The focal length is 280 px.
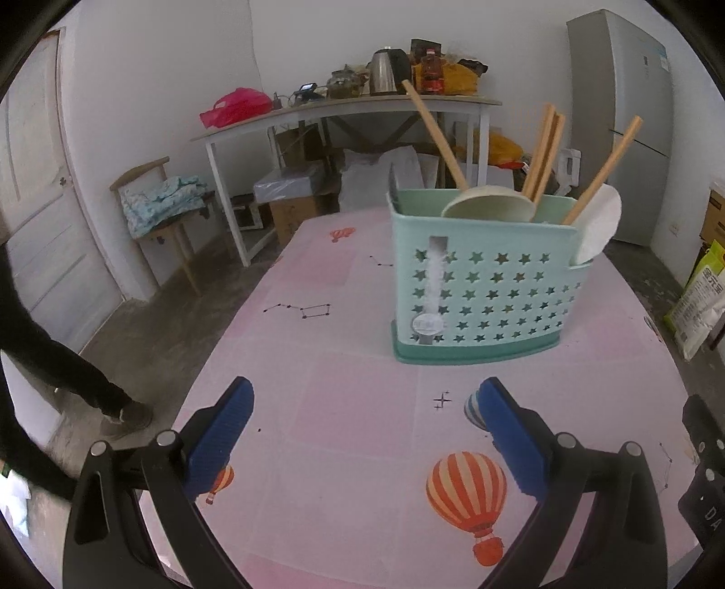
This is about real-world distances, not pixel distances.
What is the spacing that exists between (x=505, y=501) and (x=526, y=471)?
131 millimetres

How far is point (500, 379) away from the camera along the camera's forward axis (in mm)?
223

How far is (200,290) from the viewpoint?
120.9cm

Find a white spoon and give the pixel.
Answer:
[598,227]

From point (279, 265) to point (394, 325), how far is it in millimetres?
214

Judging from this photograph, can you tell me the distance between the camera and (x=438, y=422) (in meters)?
0.203

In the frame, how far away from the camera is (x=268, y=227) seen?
1.644 meters

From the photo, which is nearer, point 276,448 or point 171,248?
point 276,448

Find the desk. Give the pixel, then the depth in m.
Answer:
[345,326], 0.292 m

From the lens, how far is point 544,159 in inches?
6.78

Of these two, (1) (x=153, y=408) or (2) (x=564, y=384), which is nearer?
(2) (x=564, y=384)

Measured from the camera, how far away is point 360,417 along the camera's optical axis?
8.37 inches

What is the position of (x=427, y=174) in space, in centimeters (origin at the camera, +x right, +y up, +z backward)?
(34.3, 68.6, -132.2)

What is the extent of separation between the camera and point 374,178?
124.9 centimetres

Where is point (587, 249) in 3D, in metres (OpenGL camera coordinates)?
(0.167, 0.041, -0.153)

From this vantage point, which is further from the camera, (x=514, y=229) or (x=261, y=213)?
(x=261, y=213)

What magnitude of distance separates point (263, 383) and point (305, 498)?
0.117 metres

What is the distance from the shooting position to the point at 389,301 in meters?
0.318

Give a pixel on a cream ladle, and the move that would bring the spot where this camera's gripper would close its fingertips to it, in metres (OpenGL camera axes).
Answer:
[487,206], offset (0.072, 0.091, -0.010)

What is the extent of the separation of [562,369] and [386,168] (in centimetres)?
128.0
